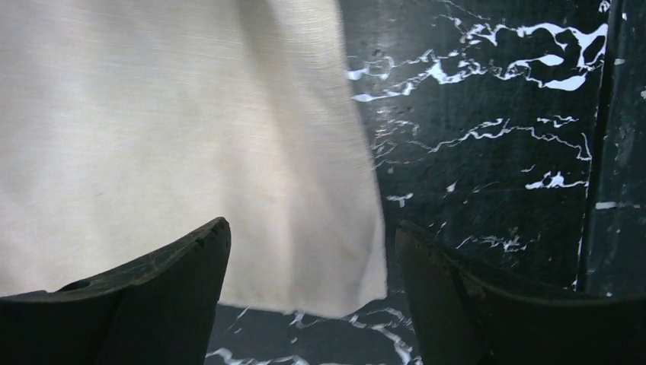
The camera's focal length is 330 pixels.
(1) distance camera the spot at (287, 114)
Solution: 194 mm
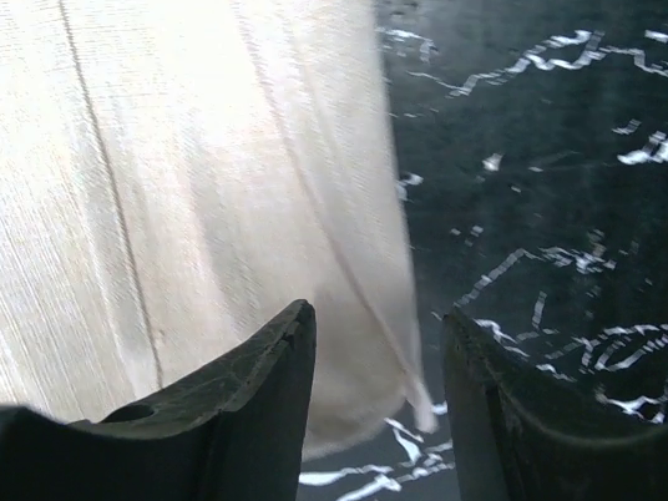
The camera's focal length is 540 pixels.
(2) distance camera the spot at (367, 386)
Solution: 216 mm
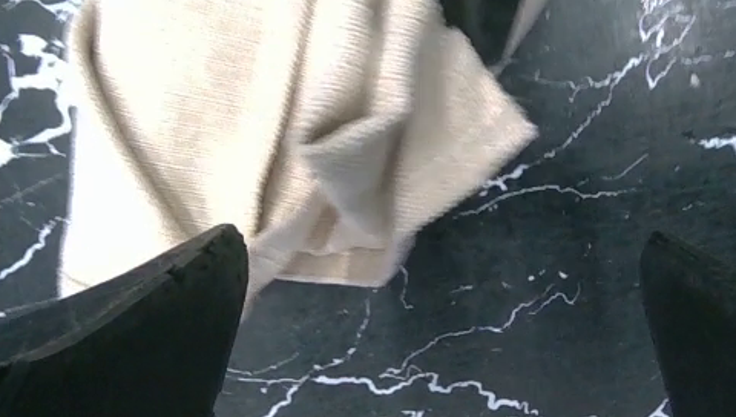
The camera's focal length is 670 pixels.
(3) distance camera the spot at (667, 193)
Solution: 178 mm
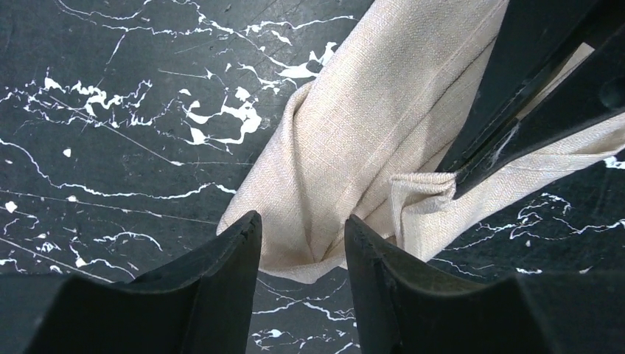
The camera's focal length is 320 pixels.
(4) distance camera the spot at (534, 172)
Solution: 168 mm
